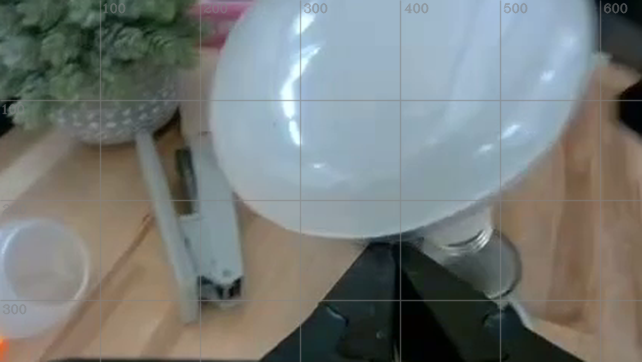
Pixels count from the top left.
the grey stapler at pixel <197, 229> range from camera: 0.265 meters.
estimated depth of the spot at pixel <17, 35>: 0.260 meters.
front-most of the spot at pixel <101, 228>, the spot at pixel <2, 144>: The spot at pixel <101, 228>.
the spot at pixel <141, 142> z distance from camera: 0.308 meters.
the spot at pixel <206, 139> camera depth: 0.319 meters.
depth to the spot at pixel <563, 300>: 0.273 meters.
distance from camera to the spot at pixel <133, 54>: 0.273 meters.
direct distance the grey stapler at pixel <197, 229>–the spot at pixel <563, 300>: 0.206 meters.
